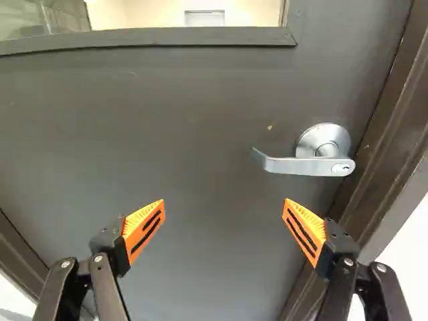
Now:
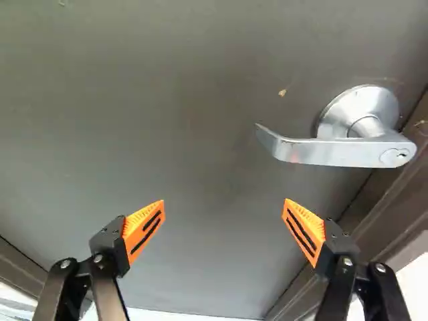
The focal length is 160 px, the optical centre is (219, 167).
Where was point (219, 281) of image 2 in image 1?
[221, 293]
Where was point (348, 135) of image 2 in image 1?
[315, 155]
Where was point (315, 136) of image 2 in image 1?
[295, 156]
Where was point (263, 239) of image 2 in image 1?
[261, 244]
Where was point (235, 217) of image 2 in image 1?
[237, 223]
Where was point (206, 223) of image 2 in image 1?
[213, 229]
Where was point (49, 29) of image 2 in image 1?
[115, 83]
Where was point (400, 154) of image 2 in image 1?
[345, 167]
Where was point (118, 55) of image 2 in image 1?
[161, 101]
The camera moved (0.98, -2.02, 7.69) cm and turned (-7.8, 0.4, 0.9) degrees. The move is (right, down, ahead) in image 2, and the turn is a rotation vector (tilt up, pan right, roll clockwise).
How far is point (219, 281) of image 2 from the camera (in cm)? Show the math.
In image 1: (221, 293)
Lens distortion: small
Corrected for the turn = (221, 293) rotated by (7.8, -0.4, -0.9) degrees = (221, 261)
Shift in y = 261 − 281 = -20 px
Pixels from centre = 261 − 167 = 94 px
Depth = (focal length × move down − pixels from centre × move ahead) / shift = (160 × (-2.02) − 94 × 7.69) / (-20) = (-323.2 − 722.86) / (-20) = -1046.06 / (-20) = 52.3 cm
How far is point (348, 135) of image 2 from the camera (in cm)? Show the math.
In image 1: (315, 155)
Lens distortion: small
Corrected for the turn = (315, 155) rotated by (7.8, -0.4, -0.9) degrees = (315, 131)
Shift in x = 315 − 348 = -33 px
Pixels from centre = 315 − 219 = 96 px
Depth = (focal length × move right − pixels from centre × move ahead) / shift = (160 × 0.98 − 96 × 7.69) / (-33) = (156.8 − 738.24) / (-33) = -581.44 / (-33) = 17.6 cm
